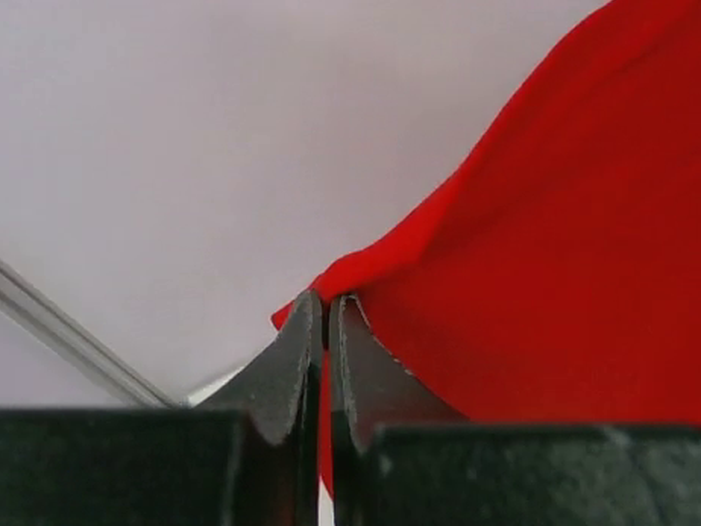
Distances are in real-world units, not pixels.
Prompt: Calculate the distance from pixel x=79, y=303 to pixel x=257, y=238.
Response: Approx. 220 mm

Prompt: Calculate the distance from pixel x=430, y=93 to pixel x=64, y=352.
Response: Approx. 518 mm

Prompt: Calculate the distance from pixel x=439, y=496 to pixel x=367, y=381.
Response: Approx. 59 mm

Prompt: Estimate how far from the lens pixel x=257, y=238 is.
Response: Approx. 711 mm

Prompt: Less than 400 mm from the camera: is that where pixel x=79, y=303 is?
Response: No

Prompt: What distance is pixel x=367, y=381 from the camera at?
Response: Approx. 91 mm

